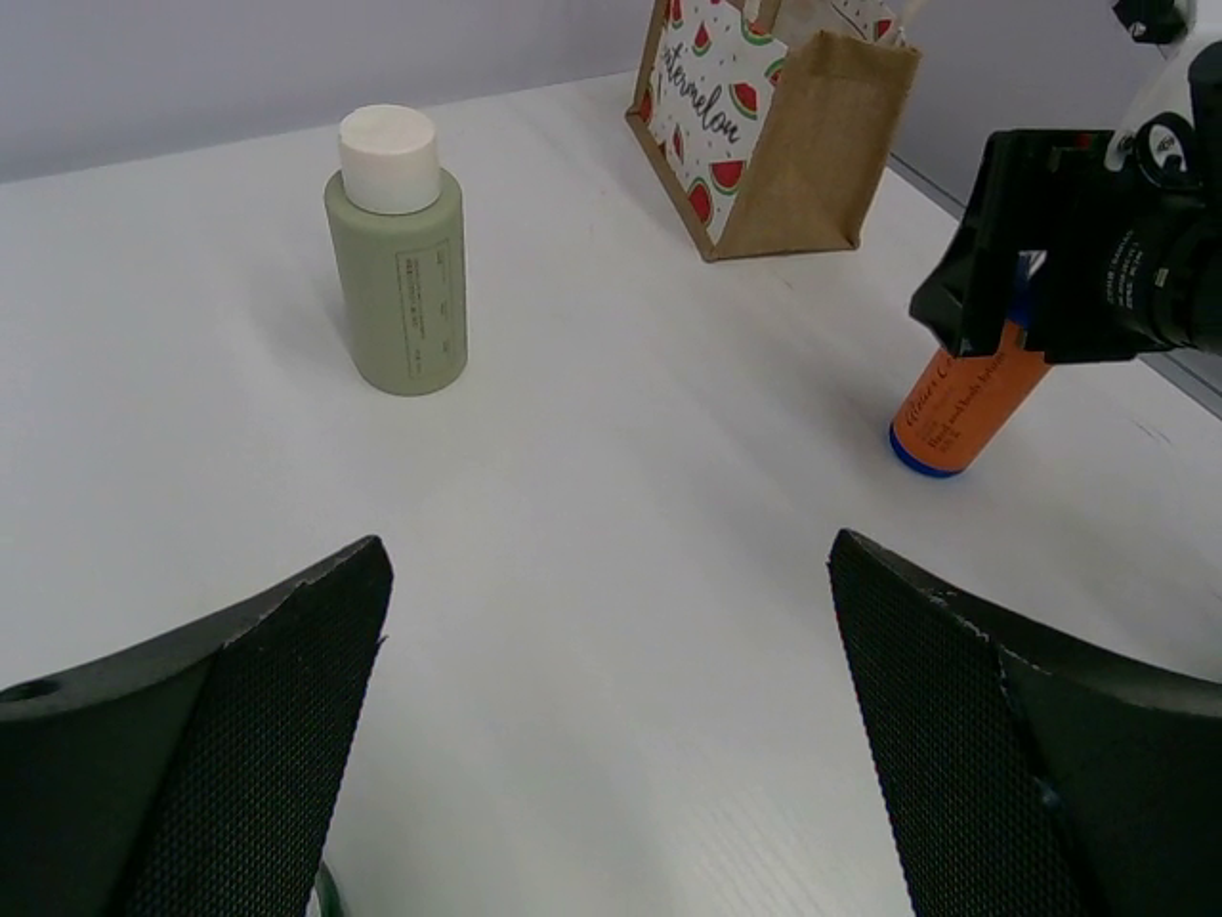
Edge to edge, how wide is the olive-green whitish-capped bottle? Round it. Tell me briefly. That'd be about 6cm.
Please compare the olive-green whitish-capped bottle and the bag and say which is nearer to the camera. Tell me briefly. The olive-green whitish-capped bottle is closest.
